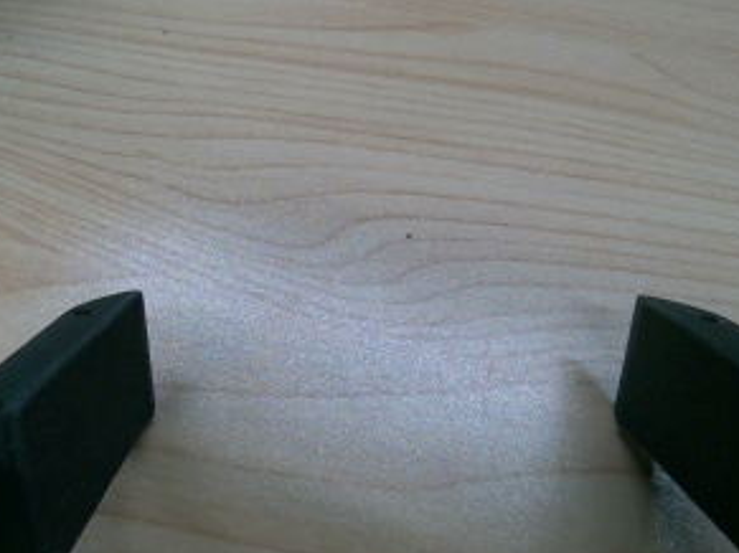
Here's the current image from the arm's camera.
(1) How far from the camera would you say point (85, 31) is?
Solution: Point (85, 31) sits about 0.169 m away.
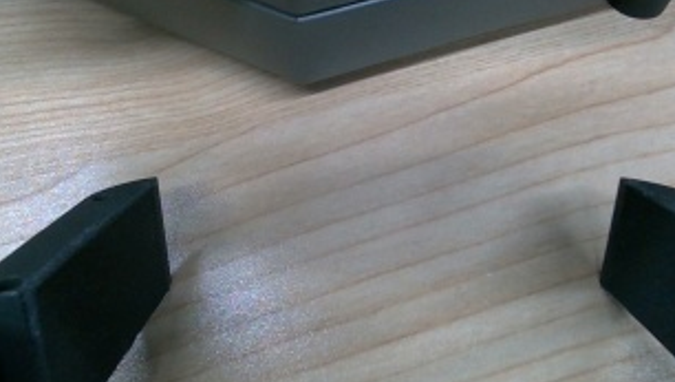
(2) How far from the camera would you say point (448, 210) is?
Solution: Point (448, 210) sits about 0.096 m away.
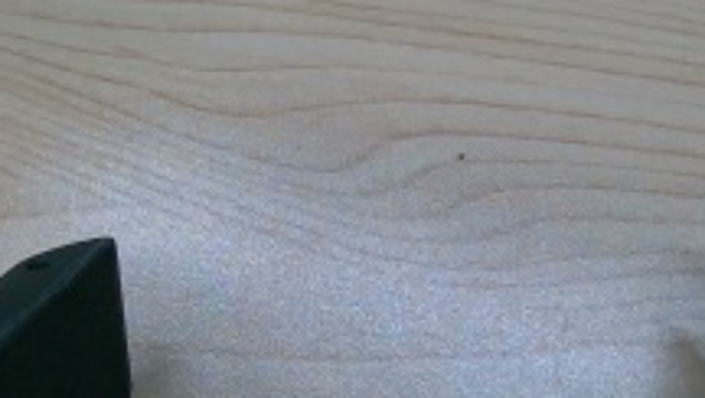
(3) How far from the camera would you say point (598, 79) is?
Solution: Point (598, 79) sits about 0.154 m away.
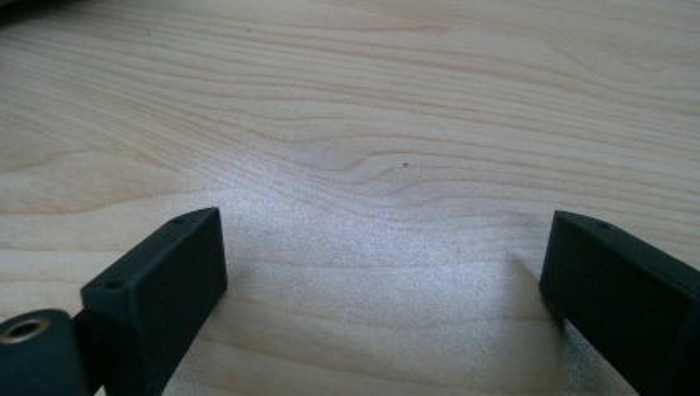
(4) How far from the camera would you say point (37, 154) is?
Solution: Point (37, 154) sits about 0.141 m away.
